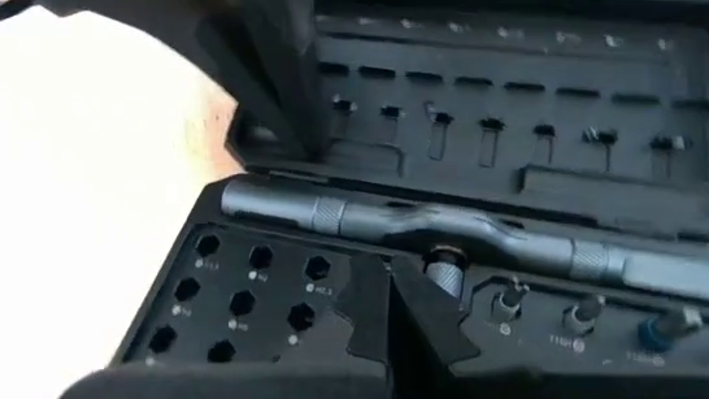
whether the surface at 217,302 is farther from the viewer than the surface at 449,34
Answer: no
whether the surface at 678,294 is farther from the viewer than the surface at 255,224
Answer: no
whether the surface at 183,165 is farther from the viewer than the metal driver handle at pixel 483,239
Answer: yes
